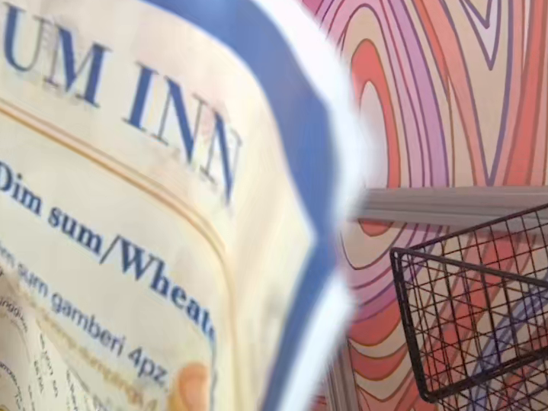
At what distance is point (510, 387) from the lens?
0.547 m

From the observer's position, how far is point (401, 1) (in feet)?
1.870

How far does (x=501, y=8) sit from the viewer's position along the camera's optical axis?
1.523 ft

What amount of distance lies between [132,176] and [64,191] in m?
0.017

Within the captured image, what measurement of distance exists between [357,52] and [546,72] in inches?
10.03

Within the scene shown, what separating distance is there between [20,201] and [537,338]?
19.97 inches

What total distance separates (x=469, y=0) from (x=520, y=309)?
0.274m

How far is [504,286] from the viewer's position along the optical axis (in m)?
0.512

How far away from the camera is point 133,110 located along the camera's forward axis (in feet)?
0.282

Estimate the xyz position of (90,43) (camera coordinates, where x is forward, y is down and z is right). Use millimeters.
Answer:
(83, -26, -32)

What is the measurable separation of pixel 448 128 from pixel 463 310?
184mm

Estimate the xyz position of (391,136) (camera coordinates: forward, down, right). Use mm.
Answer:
(629, -80, 134)

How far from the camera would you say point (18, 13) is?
0.085m

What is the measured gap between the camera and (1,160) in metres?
0.099

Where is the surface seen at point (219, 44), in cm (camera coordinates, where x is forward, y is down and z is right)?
(7.6, -2.3, -0.9)

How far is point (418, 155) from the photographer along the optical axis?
595 mm

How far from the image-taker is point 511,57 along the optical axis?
0.467 m
